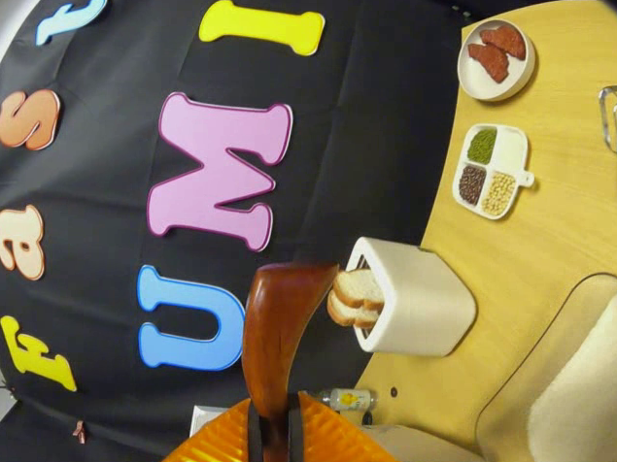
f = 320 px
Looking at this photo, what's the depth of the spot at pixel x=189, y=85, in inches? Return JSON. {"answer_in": 23.5}
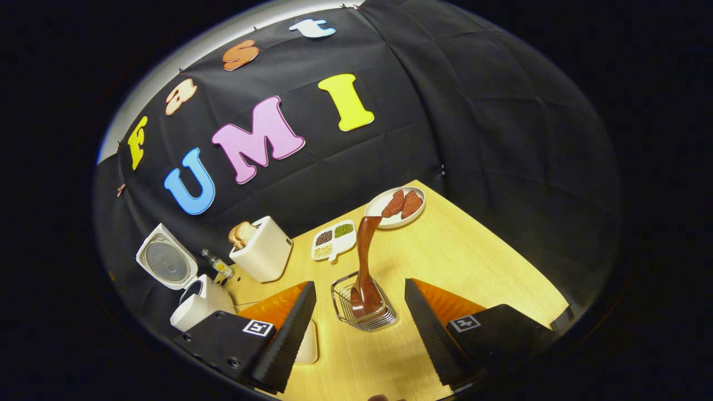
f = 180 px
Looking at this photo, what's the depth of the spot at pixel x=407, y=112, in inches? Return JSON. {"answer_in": 27.1}
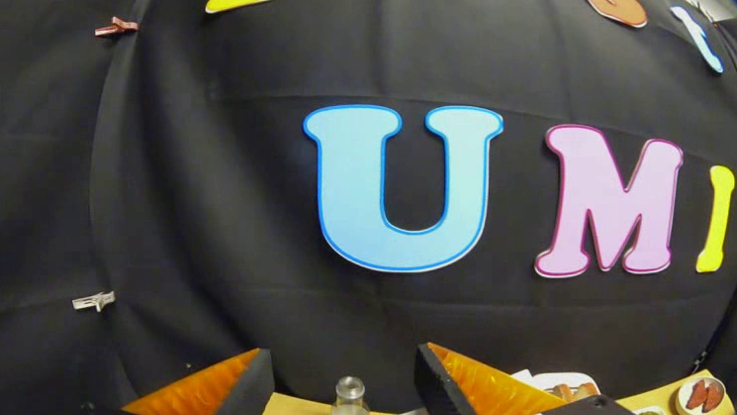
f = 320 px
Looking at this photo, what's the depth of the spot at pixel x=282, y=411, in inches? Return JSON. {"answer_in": 20.1}
